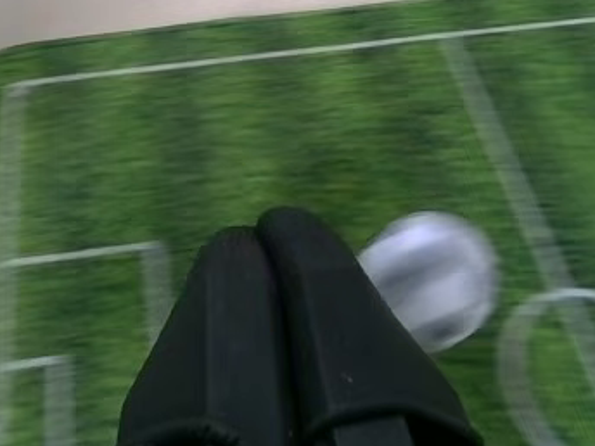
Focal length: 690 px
Find the depth of the spot at pixel (568, 299). Answer: 135 mm
Find the depth of the spot at pixel (258, 108). Answer: 156 mm
Find the depth of the spot at pixel (106, 178). Answer: 145 mm
Find the depth of the spot at pixel (403, 90). Answer: 160 mm
Find the depth of the spot at pixel (52, 401). Answer: 121 mm
Find the depth of the spot at pixel (339, 158). Answer: 150 mm
what depth is the spot at pixel (51, 414) at Answer: 120 mm
